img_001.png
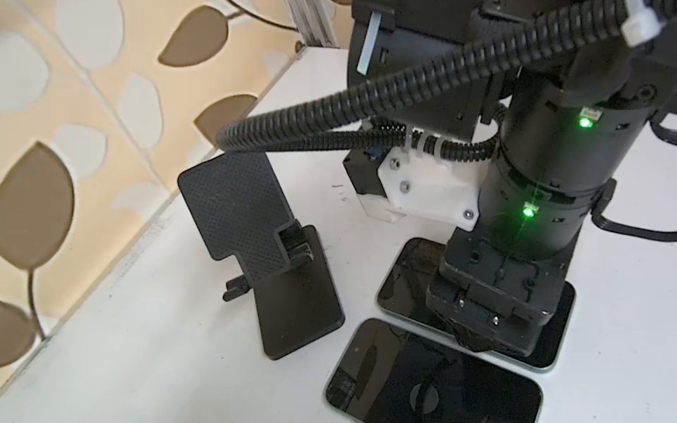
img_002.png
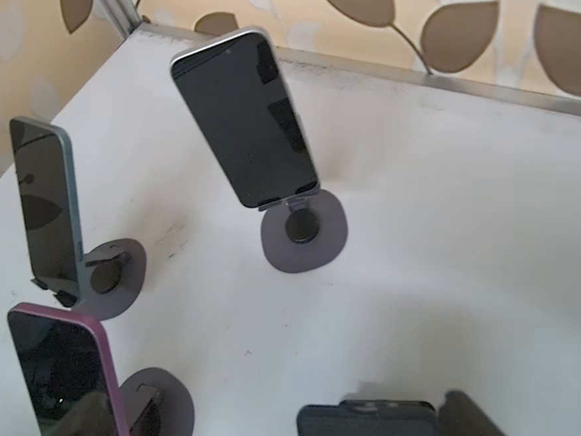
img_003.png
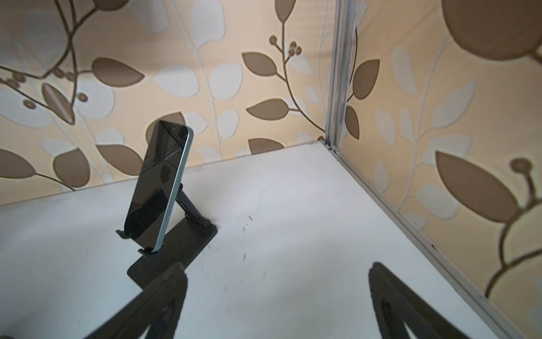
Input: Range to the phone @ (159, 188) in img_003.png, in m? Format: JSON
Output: {"estimate_m": 0.236}
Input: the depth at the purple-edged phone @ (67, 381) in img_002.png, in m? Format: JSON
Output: {"estimate_m": 0.278}
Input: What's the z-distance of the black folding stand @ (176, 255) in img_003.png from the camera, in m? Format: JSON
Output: {"estimate_m": 0.282}
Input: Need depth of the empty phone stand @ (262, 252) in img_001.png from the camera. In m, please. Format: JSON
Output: {"estimate_m": 0.373}
